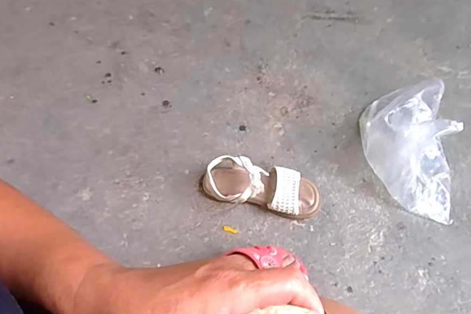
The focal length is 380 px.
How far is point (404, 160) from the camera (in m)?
0.710
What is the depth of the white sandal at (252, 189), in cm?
74.3
